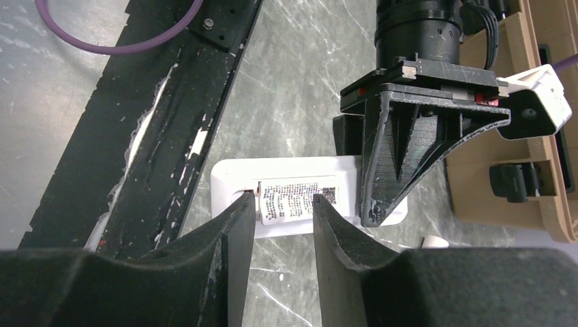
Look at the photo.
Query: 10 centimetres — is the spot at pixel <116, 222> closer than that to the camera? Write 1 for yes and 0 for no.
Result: 0
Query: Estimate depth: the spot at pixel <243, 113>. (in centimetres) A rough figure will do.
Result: About 37 centimetres.
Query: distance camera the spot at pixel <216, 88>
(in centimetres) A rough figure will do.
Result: About 35 centimetres from the camera.
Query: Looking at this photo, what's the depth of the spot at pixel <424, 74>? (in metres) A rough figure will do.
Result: Approximately 0.17 metres.
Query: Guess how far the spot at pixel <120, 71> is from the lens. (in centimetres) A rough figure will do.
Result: The spot at pixel <120, 71> sits about 30 centimetres away.
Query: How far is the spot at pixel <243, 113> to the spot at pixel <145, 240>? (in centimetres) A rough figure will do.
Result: Looks like 18 centimetres.
